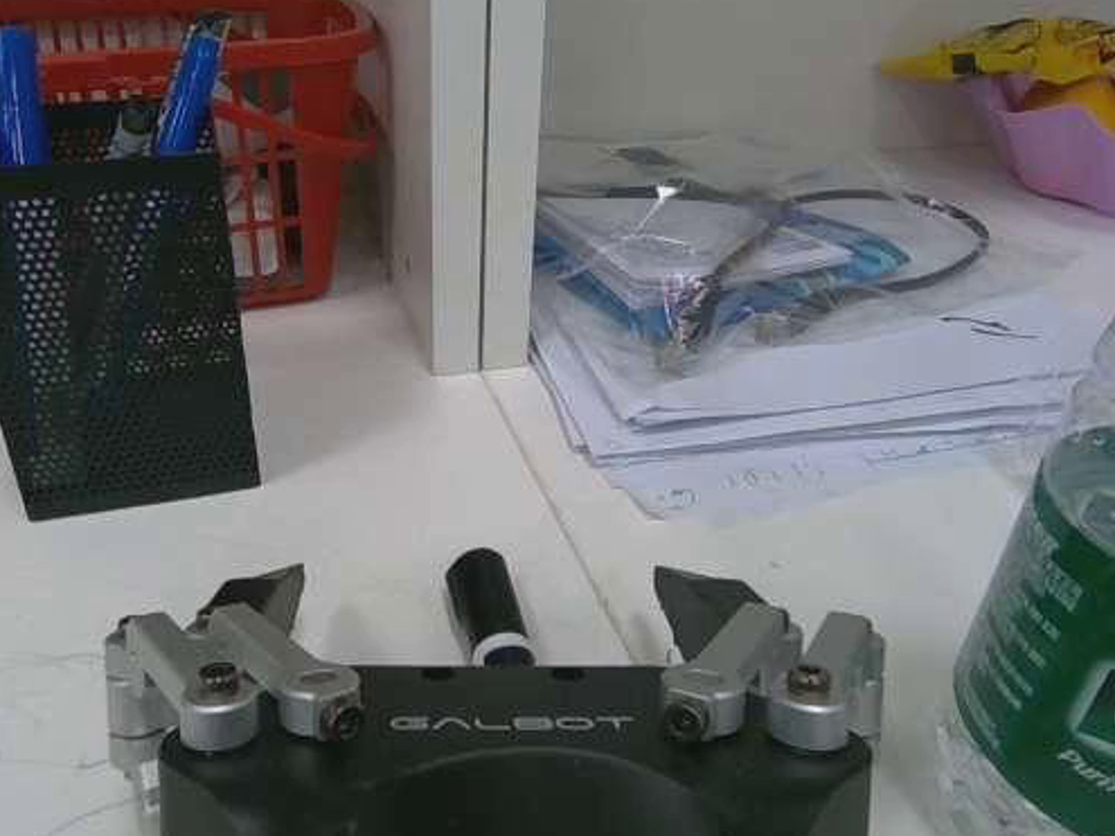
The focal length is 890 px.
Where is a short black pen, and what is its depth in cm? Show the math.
Position in the image: (487, 618)
Edge pixels: (451, 621), (518, 601)
Span in pixels = sqrt((518 - 451)^2 + (621 - 601)^2) = 70 px
Physical span ≈ 1.8 cm
Distance from the camera = focal length * physical span / span in pixels = 890 * 1.8 / 70 = 22.9 cm
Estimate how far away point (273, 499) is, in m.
0.280
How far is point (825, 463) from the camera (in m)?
0.293
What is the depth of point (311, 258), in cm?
38.8
